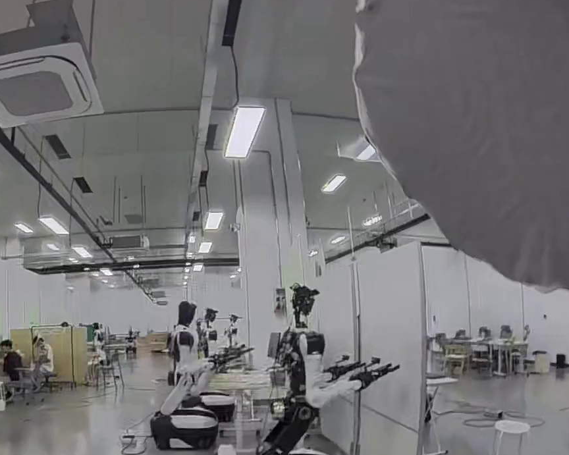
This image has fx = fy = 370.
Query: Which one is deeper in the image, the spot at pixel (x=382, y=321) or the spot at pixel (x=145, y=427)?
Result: The spot at pixel (x=145, y=427)
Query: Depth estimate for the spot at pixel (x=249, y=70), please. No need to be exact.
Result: 19 feet
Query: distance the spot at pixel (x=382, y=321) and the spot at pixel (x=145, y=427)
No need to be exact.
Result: 10 feet
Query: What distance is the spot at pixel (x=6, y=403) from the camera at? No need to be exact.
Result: 15 feet
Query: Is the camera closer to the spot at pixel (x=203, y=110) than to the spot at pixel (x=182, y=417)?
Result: Nope
